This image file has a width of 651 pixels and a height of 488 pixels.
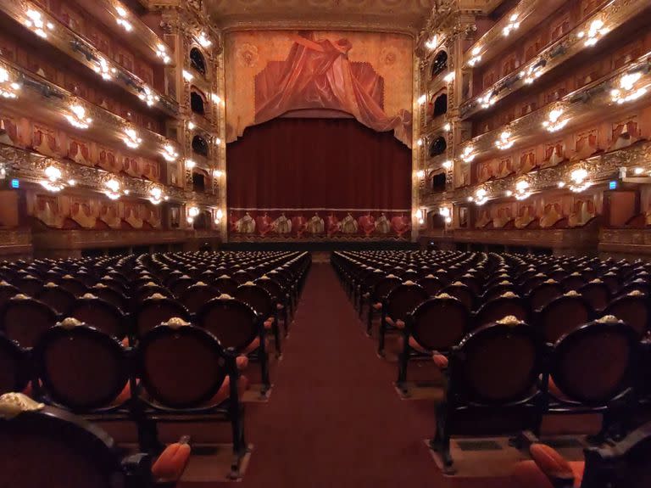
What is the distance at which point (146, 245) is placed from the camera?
1719cm

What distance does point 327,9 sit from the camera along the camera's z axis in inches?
894

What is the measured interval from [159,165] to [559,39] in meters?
18.8

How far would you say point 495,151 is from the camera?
1966 centimetres

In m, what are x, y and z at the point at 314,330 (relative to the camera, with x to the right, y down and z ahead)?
(-0.17, 1.28, 5.83)

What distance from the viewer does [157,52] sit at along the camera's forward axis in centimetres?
1931

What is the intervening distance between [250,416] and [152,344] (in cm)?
129

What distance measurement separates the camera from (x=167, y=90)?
20453 millimetres

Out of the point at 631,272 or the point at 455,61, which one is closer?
the point at 631,272

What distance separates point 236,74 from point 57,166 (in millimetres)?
13828

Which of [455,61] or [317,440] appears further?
[455,61]

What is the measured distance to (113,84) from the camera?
55.8 ft

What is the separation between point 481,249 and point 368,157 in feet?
31.3

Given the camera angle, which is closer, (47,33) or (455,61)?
(47,33)

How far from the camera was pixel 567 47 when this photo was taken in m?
14.4

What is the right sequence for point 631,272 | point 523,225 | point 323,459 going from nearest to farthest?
point 323,459
point 631,272
point 523,225

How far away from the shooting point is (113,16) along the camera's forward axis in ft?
54.2

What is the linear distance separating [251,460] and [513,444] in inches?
65.3

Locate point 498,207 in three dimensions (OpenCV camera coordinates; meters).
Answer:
(8.83, -1.86, 20.11)

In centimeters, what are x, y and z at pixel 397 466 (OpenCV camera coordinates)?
(43, 130, 232)

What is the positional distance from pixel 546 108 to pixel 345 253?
9579 millimetres

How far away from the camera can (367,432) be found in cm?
273

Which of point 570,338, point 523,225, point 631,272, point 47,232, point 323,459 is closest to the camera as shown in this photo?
point 570,338
